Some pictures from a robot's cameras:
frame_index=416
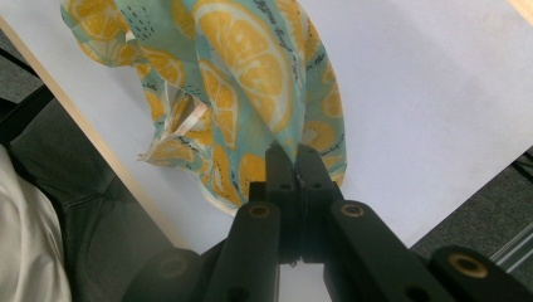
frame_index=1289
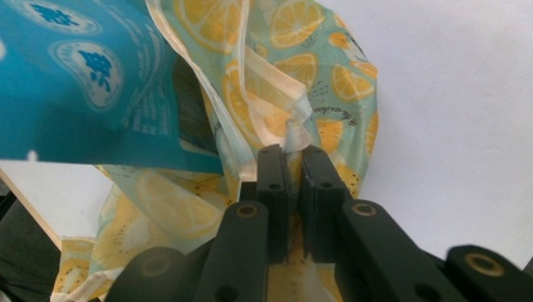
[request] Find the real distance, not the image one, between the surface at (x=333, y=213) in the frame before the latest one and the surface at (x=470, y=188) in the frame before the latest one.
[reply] About 35.2 cm, straight-line.
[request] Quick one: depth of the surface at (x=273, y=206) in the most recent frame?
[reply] Maybe 8.0 cm.
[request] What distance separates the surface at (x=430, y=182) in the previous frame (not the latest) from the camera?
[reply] Depth: 33.6 cm.
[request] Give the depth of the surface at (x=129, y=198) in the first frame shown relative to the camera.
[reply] The depth is 55.1 cm.
